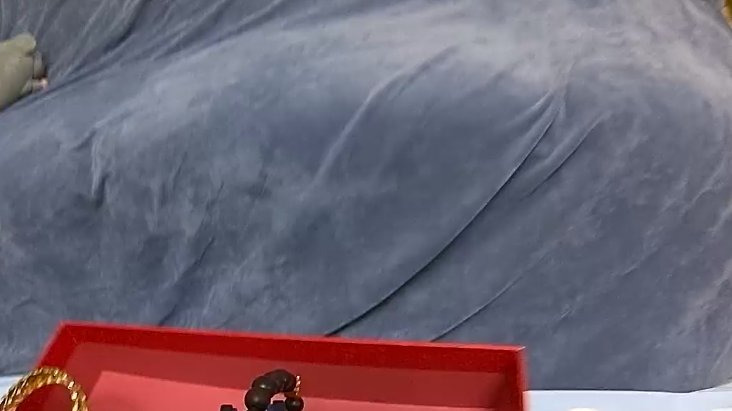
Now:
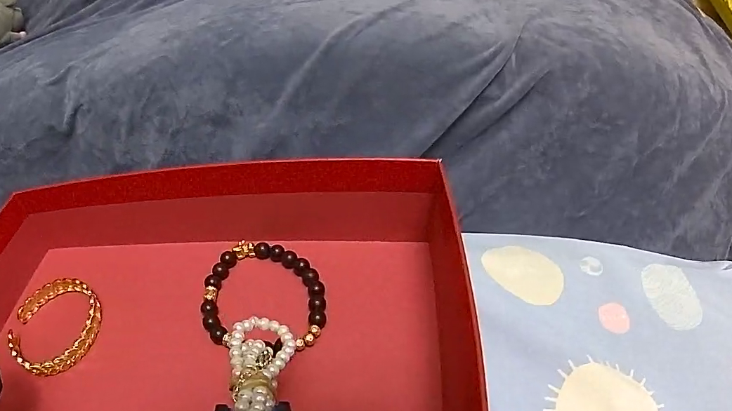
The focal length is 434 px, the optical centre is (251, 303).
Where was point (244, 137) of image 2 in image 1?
[284, 208]
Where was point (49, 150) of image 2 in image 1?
[79, 219]
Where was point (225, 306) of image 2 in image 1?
out of view
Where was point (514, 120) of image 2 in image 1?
[565, 179]
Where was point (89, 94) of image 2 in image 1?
[116, 163]
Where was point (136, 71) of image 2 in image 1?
[165, 138]
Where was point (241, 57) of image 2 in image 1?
[276, 122]
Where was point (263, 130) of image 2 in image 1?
[303, 200]
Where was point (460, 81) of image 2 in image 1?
[509, 140]
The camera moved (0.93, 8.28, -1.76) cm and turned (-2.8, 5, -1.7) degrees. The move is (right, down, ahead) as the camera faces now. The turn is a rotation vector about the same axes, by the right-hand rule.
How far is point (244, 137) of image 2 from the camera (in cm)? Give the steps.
Same point in image 1: (284, 208)
Lens distortion: too large to triangulate
Depth ≈ 59.4 cm
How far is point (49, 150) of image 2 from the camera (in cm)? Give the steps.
Same point in image 1: (79, 219)
Lens distortion: too large to triangulate
Depth ≈ 66.9 cm
